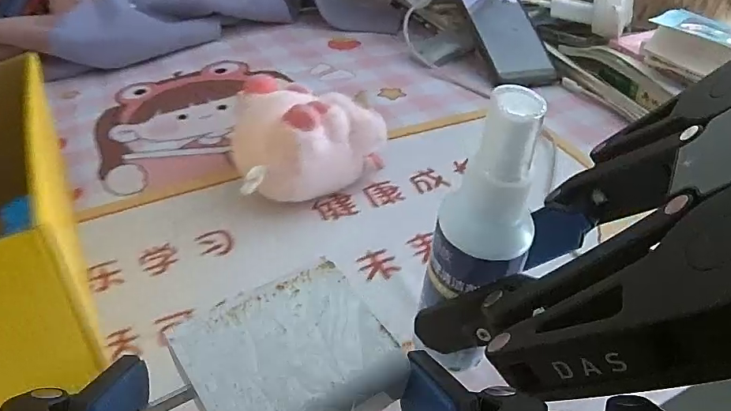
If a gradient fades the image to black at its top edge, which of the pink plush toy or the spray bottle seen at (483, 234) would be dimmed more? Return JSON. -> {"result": "the pink plush toy"}
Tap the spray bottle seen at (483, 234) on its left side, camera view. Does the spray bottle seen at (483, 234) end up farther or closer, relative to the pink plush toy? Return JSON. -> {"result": "farther"}
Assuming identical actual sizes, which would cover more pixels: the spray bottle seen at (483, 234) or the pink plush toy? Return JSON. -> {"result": "the spray bottle"}
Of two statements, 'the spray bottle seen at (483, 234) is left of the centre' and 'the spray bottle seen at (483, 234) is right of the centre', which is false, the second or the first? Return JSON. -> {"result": "the first"}
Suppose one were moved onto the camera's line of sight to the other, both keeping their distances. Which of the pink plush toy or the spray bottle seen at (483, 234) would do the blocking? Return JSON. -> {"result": "the spray bottle"}
